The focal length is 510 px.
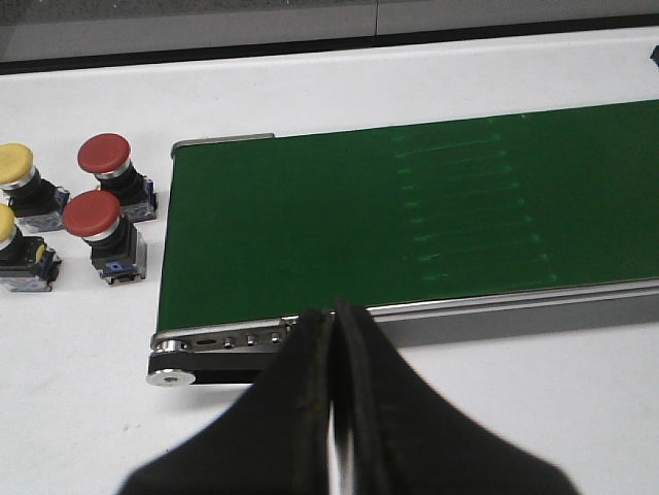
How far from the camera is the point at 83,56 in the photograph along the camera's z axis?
544 mm

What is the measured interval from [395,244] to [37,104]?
406mm

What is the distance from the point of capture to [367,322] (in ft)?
0.333

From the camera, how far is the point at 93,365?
36.7 centimetres

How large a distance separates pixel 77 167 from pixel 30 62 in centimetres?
16.7

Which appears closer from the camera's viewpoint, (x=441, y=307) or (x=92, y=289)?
(x=441, y=307)

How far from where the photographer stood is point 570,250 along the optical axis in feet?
1.077

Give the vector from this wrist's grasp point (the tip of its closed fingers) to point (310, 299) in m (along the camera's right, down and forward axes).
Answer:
(-0.012, 0.012, 0.198)

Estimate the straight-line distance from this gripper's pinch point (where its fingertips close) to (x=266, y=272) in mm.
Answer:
214

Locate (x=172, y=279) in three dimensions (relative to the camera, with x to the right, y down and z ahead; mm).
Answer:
(-101, 34, 325)

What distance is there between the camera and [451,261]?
0.326 m

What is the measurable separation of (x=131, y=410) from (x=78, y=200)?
149 millimetres

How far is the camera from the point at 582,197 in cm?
35.0

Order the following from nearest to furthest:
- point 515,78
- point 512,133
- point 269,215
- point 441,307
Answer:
point 441,307 < point 269,215 < point 512,133 < point 515,78

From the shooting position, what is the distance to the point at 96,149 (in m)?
0.381

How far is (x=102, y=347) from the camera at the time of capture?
374 mm

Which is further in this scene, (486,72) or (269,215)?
(486,72)

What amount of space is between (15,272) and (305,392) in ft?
1.229

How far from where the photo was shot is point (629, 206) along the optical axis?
1.131 feet

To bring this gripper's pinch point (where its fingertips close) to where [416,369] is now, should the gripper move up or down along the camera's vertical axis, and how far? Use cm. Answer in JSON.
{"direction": "down", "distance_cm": 6.8}

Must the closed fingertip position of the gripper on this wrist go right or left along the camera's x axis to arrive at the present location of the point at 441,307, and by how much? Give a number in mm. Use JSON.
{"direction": "right", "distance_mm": 69}

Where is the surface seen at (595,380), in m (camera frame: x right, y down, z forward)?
(0.181, 0.105, 0.351)

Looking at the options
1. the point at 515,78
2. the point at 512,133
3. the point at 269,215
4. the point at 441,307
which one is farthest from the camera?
the point at 515,78

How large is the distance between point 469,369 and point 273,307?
14.8cm

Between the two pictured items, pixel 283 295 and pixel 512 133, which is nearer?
pixel 283 295

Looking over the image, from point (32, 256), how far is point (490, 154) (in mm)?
343

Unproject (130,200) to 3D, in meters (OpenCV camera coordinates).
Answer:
(-0.161, -0.021, 0.410)
